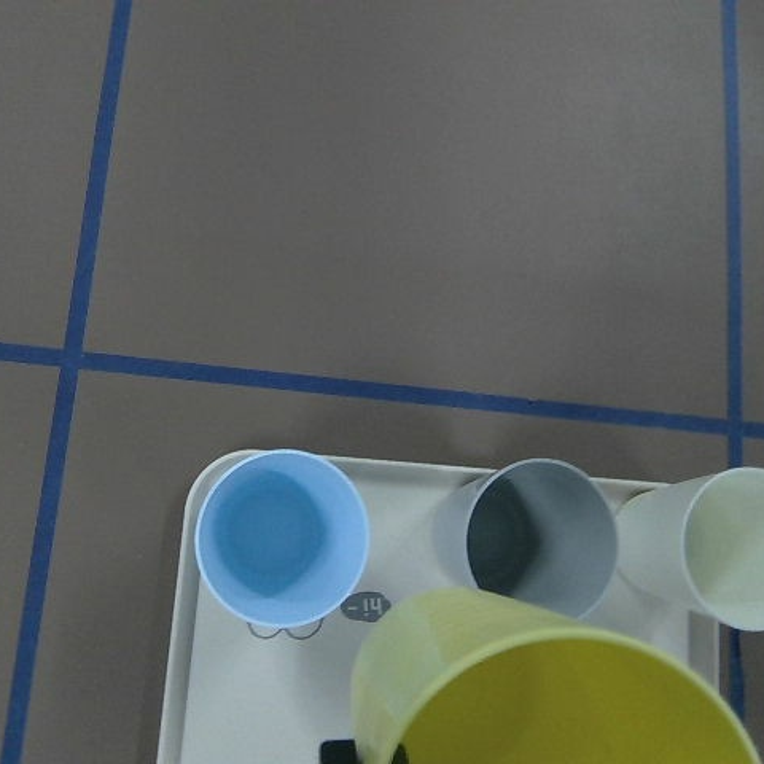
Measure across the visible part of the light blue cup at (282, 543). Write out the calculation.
True size ≈ 7.8 cm
Edge pixels: (282, 451), (282, 627)
Size in the image = 627 - 451 = 176 px
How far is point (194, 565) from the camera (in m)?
0.396
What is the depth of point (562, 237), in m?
0.463
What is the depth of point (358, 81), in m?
0.461
